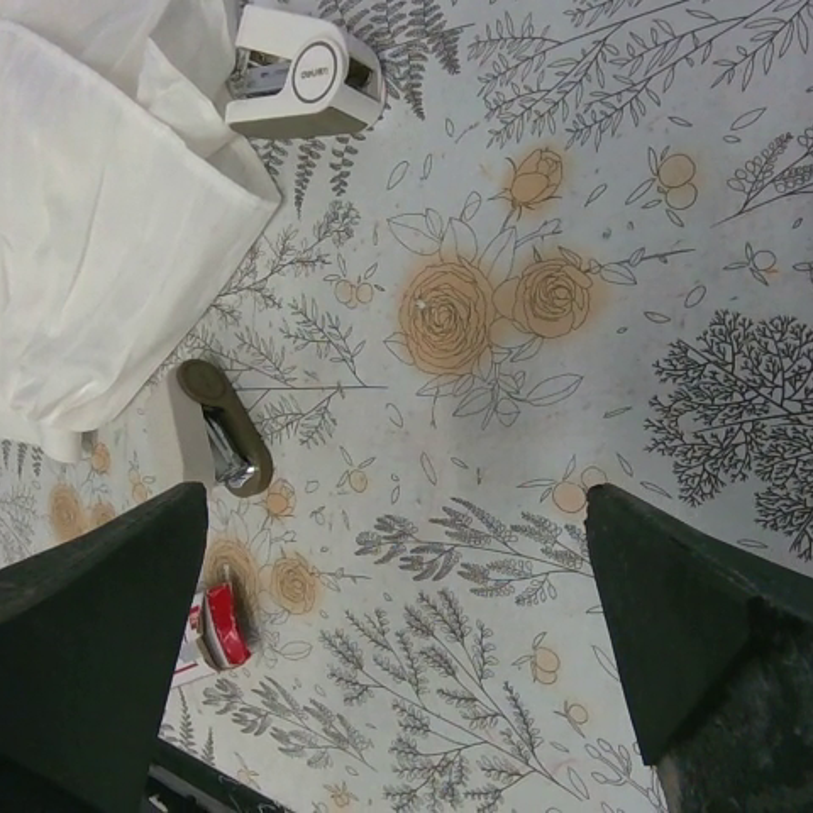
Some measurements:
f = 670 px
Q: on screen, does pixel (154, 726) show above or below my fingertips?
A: below
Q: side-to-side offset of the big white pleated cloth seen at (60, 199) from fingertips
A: 15.7 centimetres left
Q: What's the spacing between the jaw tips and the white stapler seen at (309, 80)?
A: 16.3 centimetres
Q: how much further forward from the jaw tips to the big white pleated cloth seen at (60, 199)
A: 19.0 centimetres
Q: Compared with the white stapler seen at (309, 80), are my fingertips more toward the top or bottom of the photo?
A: bottom
